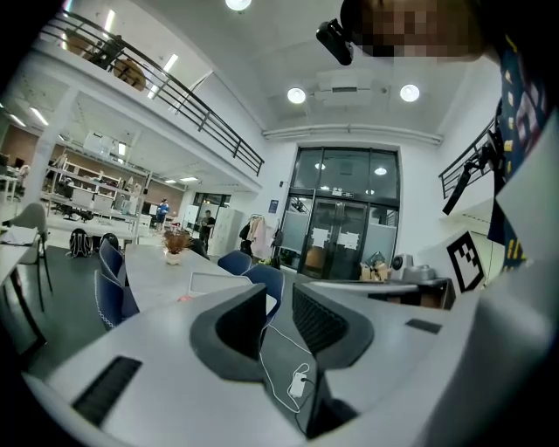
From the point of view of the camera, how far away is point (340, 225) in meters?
3.799

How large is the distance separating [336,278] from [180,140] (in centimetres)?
527.9

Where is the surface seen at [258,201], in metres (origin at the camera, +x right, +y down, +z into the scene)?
(-0.787, -0.785, 4.791)

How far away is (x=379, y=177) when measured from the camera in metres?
3.521

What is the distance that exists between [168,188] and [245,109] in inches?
214.10

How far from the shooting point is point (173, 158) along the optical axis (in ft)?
10.843

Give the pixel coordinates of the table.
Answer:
(157, 271)

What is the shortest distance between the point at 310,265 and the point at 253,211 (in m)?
2.726

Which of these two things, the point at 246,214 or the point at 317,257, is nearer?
the point at 317,257

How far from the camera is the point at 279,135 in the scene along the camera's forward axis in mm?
4568

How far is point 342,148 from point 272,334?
551.3cm

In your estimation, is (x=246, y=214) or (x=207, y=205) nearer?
(x=246, y=214)

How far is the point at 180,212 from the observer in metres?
6.283

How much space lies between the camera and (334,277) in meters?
3.616

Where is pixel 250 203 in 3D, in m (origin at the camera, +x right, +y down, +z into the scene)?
(-1.108, -0.708, 4.912)

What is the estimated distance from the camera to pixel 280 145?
4882 mm

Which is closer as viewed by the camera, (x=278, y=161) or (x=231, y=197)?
(x=278, y=161)

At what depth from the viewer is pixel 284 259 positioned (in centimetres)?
440.1
